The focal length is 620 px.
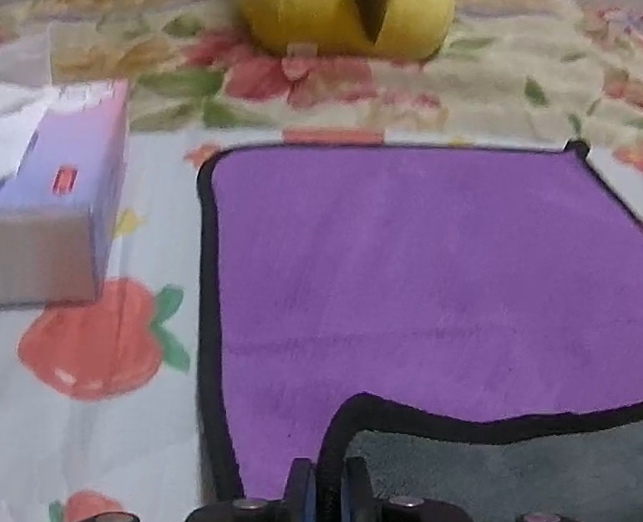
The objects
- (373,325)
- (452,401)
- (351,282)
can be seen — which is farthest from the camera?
(351,282)

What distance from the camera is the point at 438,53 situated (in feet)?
2.26

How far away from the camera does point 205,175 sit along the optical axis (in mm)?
382

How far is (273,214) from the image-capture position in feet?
1.16

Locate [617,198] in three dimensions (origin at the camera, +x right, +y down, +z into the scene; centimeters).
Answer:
(21.5, -5.0, 41.7)

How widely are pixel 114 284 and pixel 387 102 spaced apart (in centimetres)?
35.5

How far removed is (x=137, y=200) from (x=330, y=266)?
0.13 metres

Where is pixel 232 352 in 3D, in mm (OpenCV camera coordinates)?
(-38, 39, 264)

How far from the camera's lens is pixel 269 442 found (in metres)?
0.23

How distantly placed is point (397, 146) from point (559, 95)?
30.4cm

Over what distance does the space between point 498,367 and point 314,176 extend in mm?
179

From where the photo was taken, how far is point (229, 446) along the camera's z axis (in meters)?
0.22

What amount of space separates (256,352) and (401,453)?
10.8cm

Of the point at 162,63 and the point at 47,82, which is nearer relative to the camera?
the point at 47,82

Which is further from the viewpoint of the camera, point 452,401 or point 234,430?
point 452,401

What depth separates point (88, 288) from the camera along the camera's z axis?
0.919 feet

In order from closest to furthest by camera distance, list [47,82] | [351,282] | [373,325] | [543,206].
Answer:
1. [373,325]
2. [351,282]
3. [47,82]
4. [543,206]

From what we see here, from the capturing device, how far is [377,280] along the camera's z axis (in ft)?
1.03

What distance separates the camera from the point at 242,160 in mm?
403

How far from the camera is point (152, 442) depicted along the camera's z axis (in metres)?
0.23

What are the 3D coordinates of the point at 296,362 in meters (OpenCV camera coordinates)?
(-0.011, 0.043, 0.262)

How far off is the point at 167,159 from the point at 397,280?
18.6 centimetres

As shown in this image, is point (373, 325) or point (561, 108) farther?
point (561, 108)
